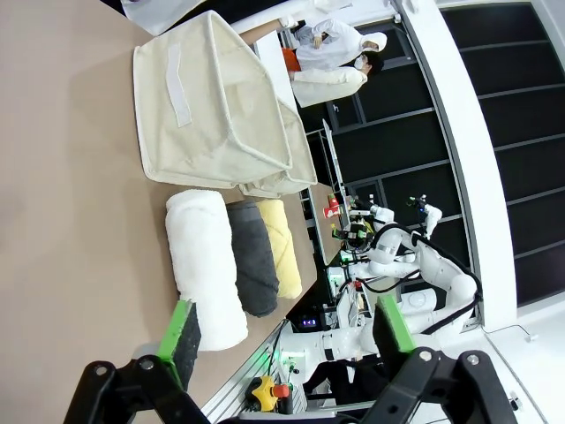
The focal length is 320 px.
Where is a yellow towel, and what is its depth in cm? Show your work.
Pixel: (271, 209)
Edges: (269, 200), (292, 298)
Size in the image = √((292 − 269)² + (298 − 200)²) = 101 px
Physical size ≈ 22.0 cm
Distance = focal length × physical size ÷ size in the image = 320 × 22.0 ÷ 101 = 69.7 cm
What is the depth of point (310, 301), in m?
2.184
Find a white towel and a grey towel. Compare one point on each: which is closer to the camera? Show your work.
White towel: at (199, 230), depth ≈ 38.7 cm
Grey towel: at (258, 282), depth ≈ 53.7 cm
Depths: 38.7 < 53.7
Answer: white towel
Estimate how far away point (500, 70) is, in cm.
315.4
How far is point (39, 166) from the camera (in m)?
0.237
